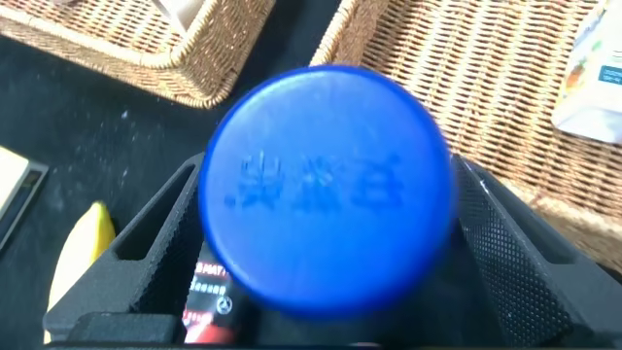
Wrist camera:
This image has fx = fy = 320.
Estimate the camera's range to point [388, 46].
24.5 centimeters
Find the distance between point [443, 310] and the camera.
20.1 centimeters
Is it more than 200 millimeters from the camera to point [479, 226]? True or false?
false
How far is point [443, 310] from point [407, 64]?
17.6 centimeters
